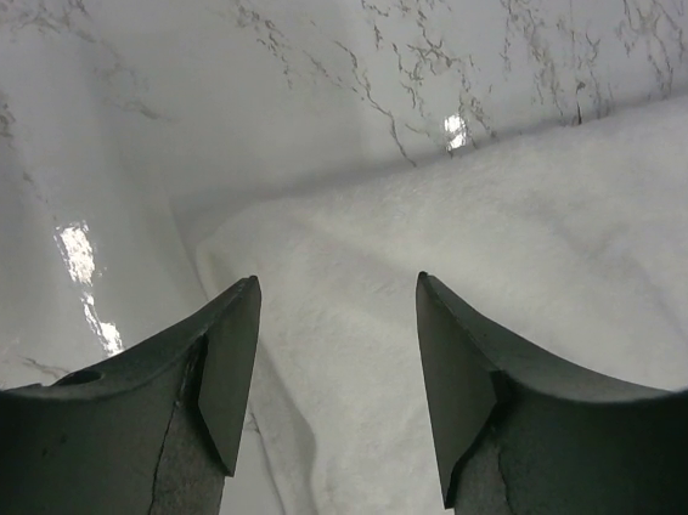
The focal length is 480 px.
How much does the wrist need to advance for the fingertips to be even with the white towel near (579, 235)? A rough figure will do. Write numbers in words.
=> ten centimetres
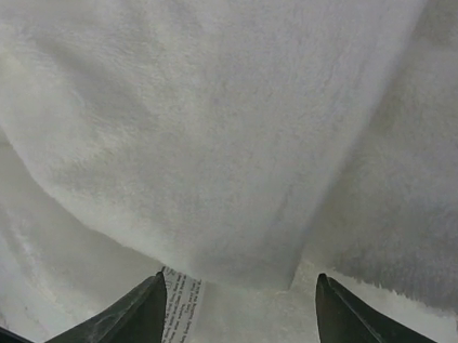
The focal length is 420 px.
How much does the wrist need to advance for the fingertips to be even with the towel near (233, 127)? A rough figure will do. Write numbers in words.
=> five centimetres
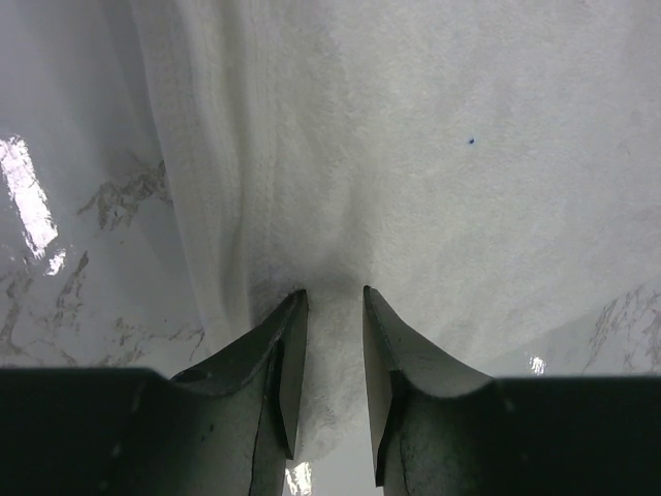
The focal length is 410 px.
How much does the wrist need to advance for the fingertips to be even with the white towel near (450, 155)? A rough figure will do. Write numbers in words.
=> six centimetres
